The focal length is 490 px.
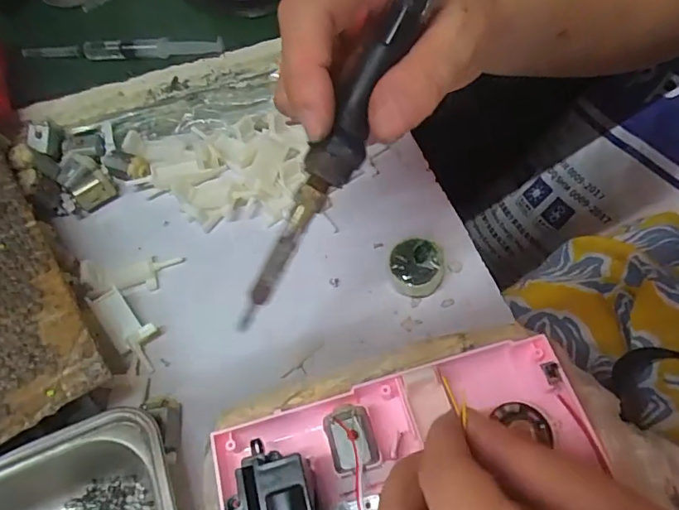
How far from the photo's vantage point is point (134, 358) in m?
0.282

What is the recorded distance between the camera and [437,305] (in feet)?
0.961

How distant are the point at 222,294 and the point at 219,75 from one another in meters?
0.180

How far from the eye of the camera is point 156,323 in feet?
0.981

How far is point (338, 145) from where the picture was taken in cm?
18.2

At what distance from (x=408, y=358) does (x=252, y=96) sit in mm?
242

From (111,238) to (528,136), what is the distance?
73.8 cm

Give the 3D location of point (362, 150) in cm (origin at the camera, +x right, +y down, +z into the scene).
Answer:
(0.9, -3.9, 18.5)

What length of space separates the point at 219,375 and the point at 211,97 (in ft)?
0.699

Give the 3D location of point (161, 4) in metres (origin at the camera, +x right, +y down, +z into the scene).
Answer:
(-0.176, -0.247, 0.488)

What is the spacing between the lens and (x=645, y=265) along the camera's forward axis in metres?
0.336

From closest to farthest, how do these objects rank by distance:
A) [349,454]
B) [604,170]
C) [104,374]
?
[349,454], [104,374], [604,170]

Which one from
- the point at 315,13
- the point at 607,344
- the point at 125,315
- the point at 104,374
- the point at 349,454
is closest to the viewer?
the point at 315,13

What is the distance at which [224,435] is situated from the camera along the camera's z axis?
0.226 metres

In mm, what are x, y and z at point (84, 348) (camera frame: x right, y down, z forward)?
(-126, 46, 244)

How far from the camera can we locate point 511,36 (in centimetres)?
24.8

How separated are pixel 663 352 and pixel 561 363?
0.397 feet

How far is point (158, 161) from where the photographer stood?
35.4 centimetres

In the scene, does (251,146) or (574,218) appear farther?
(574,218)

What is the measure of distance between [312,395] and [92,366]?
109mm

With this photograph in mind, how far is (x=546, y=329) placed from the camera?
337mm

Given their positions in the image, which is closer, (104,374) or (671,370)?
(104,374)

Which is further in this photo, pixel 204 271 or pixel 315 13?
pixel 204 271
